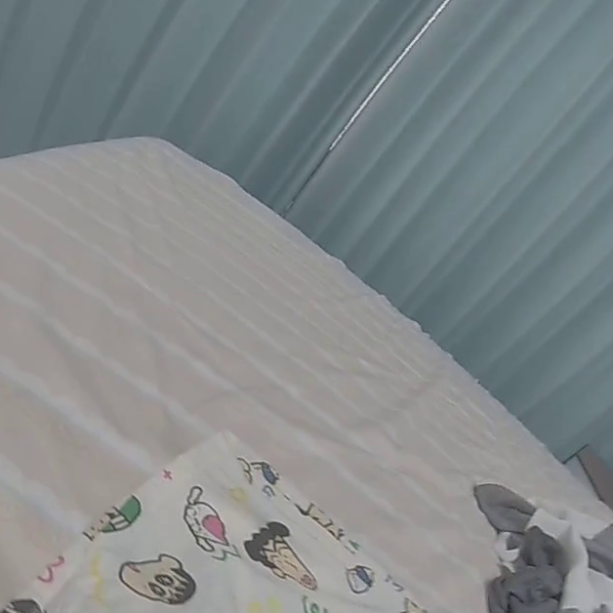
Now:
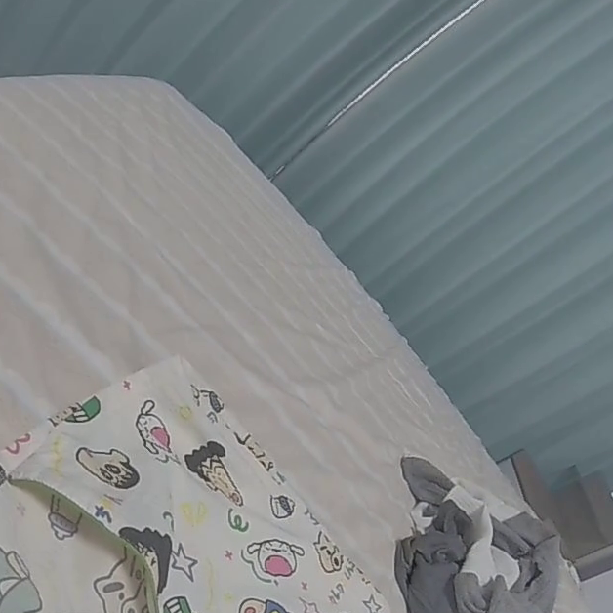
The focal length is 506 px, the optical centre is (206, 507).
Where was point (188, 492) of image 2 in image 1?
[254, 588]
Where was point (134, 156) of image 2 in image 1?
[139, 218]
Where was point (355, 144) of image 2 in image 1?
[361, 165]
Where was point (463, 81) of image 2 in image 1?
[456, 78]
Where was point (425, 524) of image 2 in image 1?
[511, 558]
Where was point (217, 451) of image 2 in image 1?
[279, 531]
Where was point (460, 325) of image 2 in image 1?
[500, 327]
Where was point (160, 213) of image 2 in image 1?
[176, 272]
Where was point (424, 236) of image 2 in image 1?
[448, 245]
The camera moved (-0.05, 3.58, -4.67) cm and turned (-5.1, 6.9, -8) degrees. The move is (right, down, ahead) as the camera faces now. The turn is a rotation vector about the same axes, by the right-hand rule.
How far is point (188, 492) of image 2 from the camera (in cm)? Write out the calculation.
Same point in image 1: (254, 588)
Lens distortion: small
Corrected for the turn = (254, 588) rotated by (5.1, -6.9, 8) degrees = (184, 544)
Shift in y = 544 - 492 = 52 px
Pixels from centre = 544 - 507 = 37 px
Depth = (focal length · move down - pixels from centre · move ahead) / shift = (506 · 3.58 - 37 · (-4.67)) / 52 = (1811.48 - (-172.79)) / 52 = 1984.27 / 52 = 38.2 cm
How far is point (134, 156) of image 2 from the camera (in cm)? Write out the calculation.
Same point in image 1: (139, 218)
Lens distortion: too large to triangulate
Estimated depth ≈ 60.8 cm
